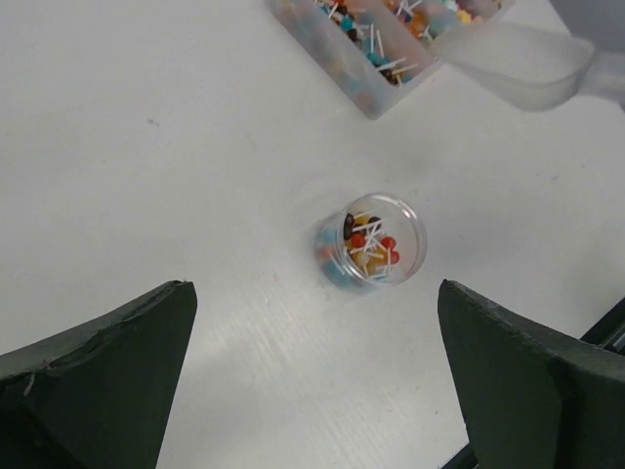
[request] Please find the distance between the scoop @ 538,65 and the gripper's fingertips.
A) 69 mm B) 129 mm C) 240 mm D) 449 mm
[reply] C
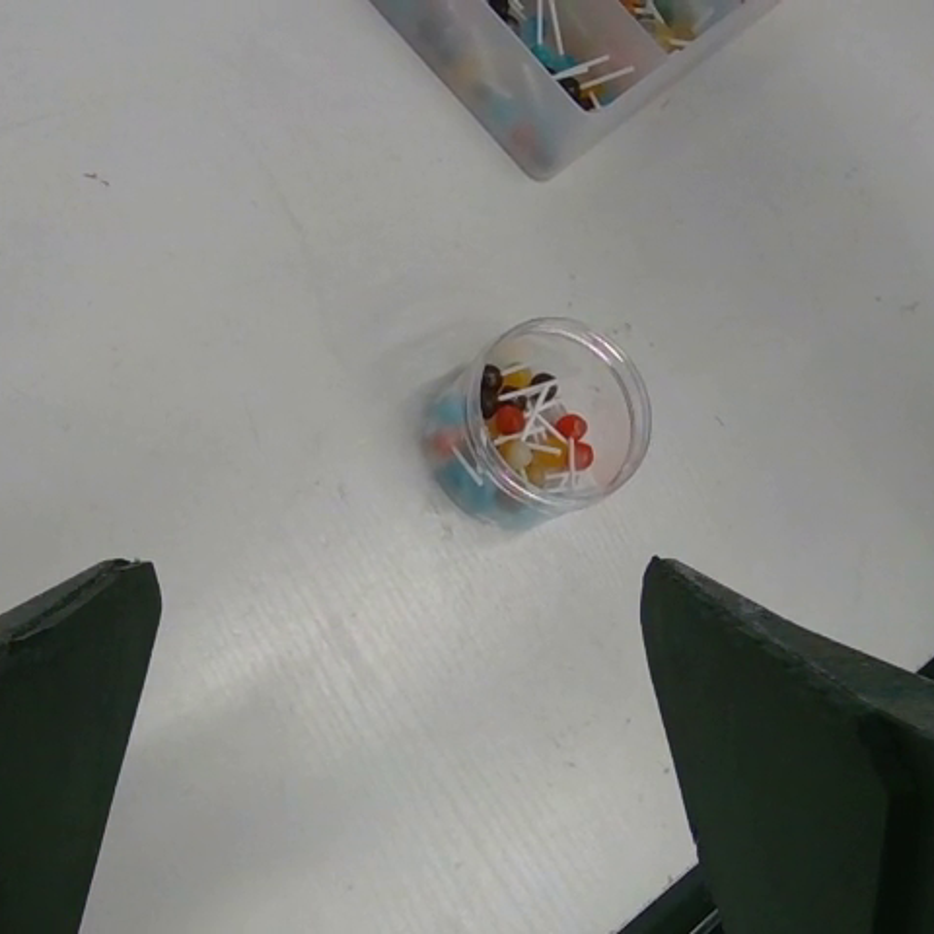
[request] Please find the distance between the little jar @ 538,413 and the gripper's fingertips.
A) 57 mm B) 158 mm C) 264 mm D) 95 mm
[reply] C
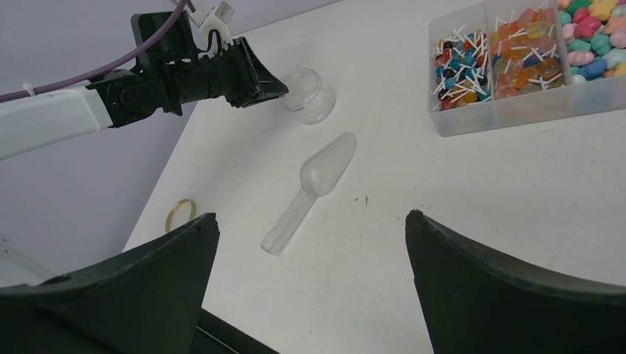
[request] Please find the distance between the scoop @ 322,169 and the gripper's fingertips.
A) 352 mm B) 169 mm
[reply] A
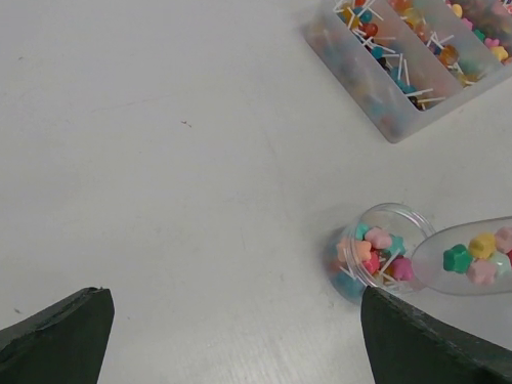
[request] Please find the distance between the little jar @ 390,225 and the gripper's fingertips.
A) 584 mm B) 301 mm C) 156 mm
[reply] B
